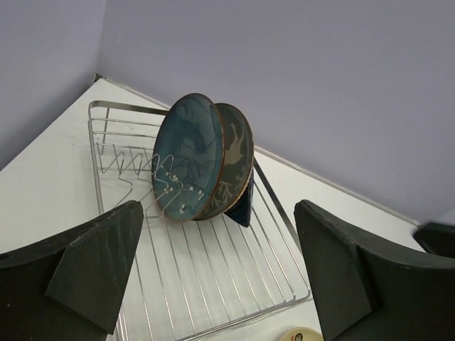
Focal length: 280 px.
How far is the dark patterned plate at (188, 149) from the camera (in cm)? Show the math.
True size ≈ 20.6 cm
Opposite edges: (175, 219), (200, 95)
Size in pixels = sqrt((200 - 175)^2 + (219 - 95)^2) = 126 px
Depth = focal length * true size / size in pixels = 280 * 20.6 / 126 = 45.8 cm
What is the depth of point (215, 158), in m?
0.396
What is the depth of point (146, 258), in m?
0.433
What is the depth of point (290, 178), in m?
0.788
